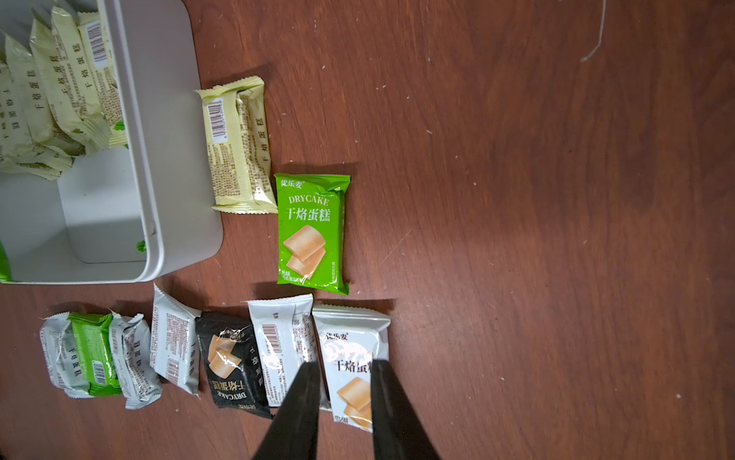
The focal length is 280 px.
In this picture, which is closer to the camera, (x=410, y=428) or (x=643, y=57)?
(x=410, y=428)

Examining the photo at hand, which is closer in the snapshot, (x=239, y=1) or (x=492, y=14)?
(x=492, y=14)

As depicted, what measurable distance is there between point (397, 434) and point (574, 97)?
16.3 cm

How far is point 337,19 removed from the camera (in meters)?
0.163

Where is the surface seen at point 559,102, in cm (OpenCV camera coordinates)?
(9.6, -6.0, 14.6)

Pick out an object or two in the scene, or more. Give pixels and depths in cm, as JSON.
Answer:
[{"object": "pale yellow packet", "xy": [239, 149], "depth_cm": 17.3}, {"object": "green packet", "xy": [311, 230], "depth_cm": 17.3}]

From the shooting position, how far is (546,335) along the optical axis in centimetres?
16.5

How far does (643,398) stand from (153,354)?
1.099 ft

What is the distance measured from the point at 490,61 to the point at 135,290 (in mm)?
319

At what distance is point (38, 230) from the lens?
0.230m

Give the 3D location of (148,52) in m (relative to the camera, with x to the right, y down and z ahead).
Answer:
(-0.133, -0.100, 0.156)

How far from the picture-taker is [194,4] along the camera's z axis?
183mm

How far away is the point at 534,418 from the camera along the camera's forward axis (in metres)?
0.175

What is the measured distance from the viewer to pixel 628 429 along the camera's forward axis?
164 mm

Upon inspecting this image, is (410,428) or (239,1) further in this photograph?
(239,1)

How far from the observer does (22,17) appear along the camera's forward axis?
0.597 ft

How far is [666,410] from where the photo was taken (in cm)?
15.9

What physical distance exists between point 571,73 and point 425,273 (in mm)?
122
